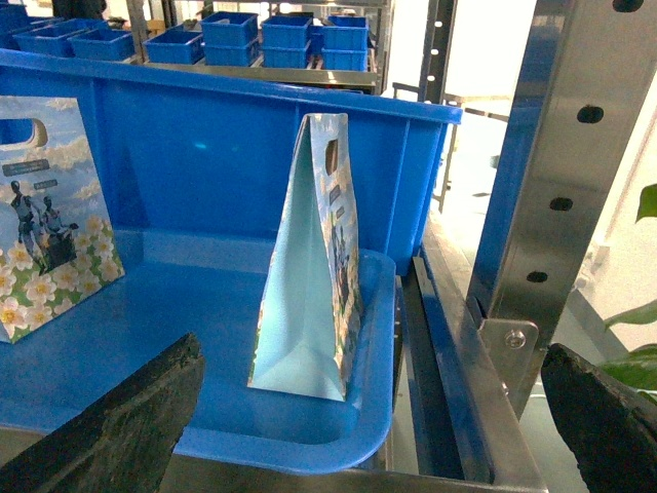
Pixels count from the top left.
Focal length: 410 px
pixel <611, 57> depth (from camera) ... 20.8 cm
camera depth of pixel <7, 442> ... 18.7 cm
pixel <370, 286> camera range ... 36.4 cm
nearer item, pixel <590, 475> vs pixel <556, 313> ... pixel <590, 475>
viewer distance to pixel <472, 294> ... 31.6 cm
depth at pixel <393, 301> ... 31.1 cm
